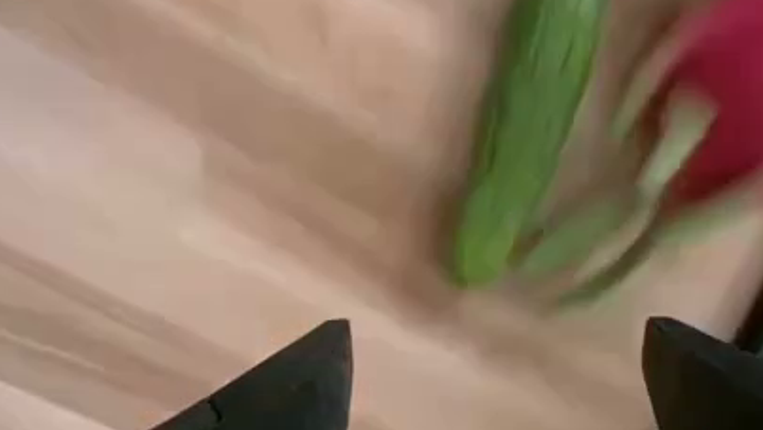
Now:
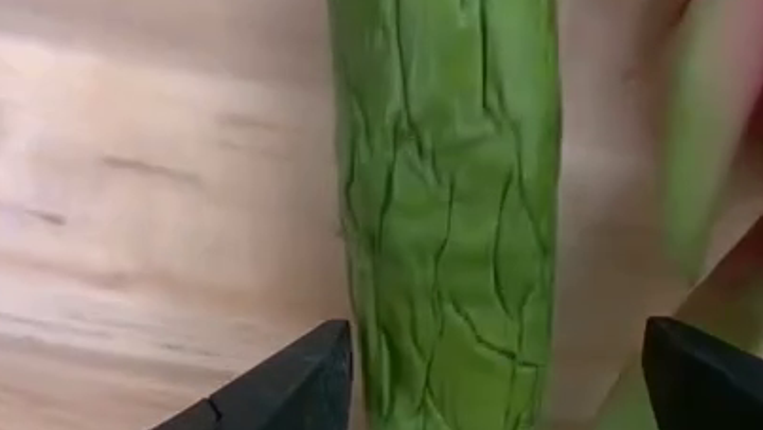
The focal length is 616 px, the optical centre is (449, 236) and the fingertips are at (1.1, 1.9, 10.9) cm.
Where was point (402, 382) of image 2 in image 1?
[492, 170]
